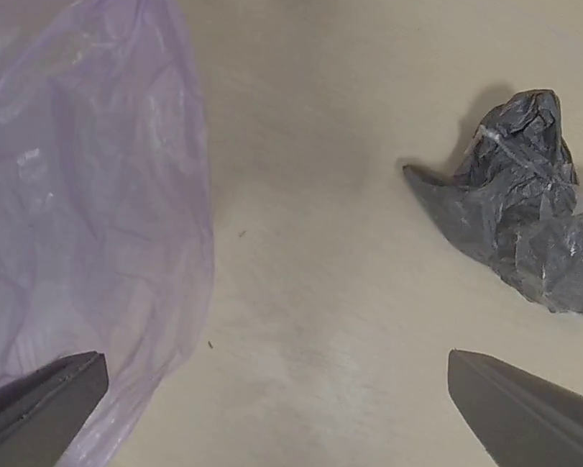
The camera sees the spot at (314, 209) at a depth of 23.0 cm.
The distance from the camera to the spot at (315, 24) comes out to 22.7 cm.
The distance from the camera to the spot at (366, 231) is 22.9 cm.
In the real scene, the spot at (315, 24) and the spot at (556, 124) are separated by 16.4 cm, point to point.
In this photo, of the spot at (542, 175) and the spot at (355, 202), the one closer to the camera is the spot at (542, 175).
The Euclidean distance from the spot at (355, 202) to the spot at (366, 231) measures 1.9 cm.
